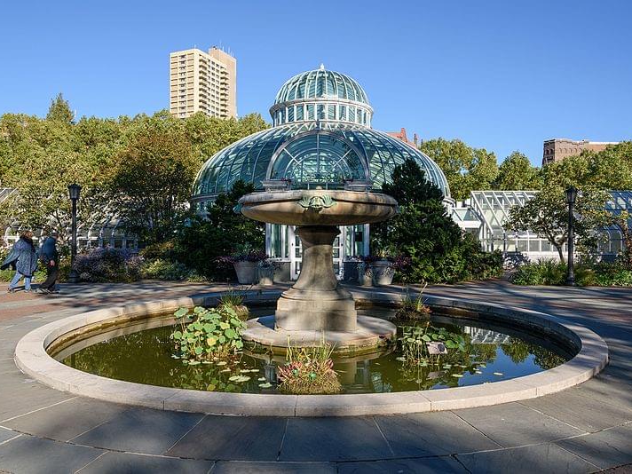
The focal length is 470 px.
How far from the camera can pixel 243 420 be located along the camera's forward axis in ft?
13.7

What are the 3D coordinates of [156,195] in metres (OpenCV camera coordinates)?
(-8.17, -2.12, 24.59)

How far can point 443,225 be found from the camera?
18559 millimetres

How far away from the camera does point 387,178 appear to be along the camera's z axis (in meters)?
23.2

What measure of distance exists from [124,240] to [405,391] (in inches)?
1068

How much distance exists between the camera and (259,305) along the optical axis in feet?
40.9

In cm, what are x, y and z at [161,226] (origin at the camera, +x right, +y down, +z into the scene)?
(-756, -50, 2352)

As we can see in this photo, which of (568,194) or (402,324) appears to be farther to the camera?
(568,194)

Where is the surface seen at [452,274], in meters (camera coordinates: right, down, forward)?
(5.19, 1.44, 17.88)

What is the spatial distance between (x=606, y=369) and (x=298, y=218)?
4.61 meters

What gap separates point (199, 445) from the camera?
366 centimetres

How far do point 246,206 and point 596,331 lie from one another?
21.0 ft

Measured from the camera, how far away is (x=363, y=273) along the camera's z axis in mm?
17221

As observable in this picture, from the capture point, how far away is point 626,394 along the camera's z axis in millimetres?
4861

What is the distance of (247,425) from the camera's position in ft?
13.3

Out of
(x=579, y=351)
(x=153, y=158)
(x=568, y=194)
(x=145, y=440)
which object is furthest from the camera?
(x=153, y=158)

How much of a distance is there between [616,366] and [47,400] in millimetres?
6570

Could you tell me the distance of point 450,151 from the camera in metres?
49.5

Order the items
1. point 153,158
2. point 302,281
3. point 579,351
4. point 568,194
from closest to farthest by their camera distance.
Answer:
point 579,351 < point 302,281 < point 568,194 < point 153,158

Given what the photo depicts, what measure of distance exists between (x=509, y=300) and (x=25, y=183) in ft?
74.5

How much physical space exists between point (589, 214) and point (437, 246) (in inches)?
377

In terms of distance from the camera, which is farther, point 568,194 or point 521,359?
point 568,194

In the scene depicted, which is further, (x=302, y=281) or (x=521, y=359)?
(x=302, y=281)
